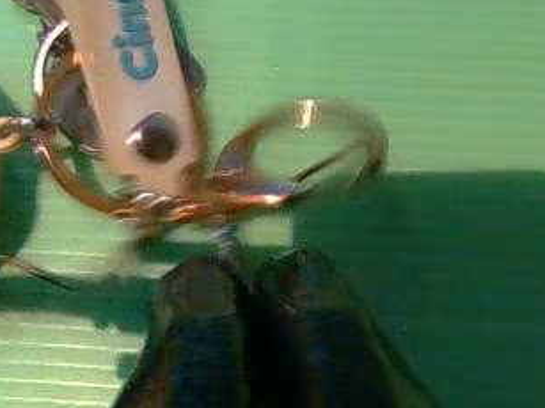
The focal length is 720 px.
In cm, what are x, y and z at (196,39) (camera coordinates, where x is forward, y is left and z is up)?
(12.3, 1.3, 2.8)

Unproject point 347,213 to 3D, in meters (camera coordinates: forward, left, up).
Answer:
(0.118, -0.012, -0.002)

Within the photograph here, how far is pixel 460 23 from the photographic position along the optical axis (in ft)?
0.422

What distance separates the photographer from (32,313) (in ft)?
0.358

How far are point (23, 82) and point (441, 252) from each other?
0.245 feet

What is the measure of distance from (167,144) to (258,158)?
0.060ft

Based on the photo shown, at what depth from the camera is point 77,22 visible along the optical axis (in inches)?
4.22

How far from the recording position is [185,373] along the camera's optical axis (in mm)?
69

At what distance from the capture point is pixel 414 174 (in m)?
0.121

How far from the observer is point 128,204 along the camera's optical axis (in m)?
0.111

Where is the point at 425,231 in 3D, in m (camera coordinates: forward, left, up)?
(0.119, -0.024, -0.005)

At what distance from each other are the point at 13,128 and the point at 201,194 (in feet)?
0.100

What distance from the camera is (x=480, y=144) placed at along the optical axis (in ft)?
0.404

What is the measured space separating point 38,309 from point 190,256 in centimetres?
2.6

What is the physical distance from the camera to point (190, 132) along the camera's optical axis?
0.354ft

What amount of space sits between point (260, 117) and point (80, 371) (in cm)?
5.0

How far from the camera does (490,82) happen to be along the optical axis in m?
0.126

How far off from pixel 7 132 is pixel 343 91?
0.181 ft
